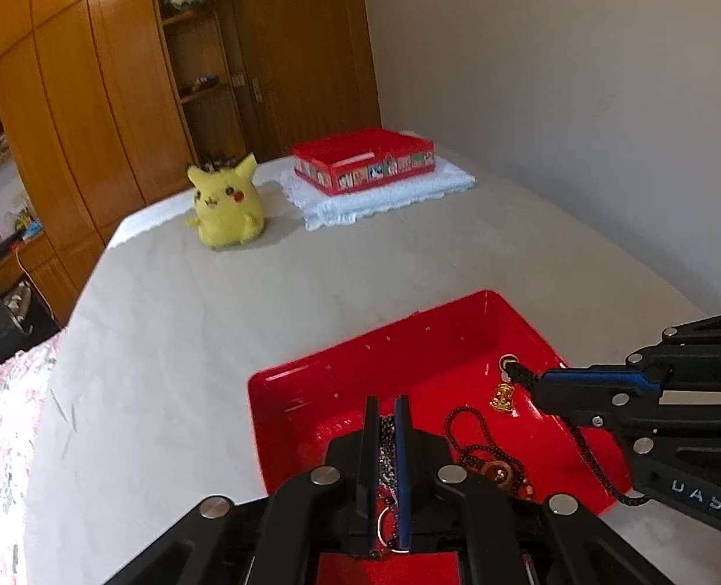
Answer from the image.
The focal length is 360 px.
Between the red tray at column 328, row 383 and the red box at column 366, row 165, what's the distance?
46.8 centimeters
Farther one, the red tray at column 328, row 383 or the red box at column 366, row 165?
The red box
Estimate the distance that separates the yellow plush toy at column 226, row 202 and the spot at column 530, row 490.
58.1 centimeters
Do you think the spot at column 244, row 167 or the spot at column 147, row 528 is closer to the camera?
The spot at column 147, row 528
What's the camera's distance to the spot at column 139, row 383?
39.9 centimeters
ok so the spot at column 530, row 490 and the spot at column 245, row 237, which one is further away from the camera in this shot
The spot at column 245, row 237
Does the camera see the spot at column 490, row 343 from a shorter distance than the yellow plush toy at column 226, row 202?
Yes
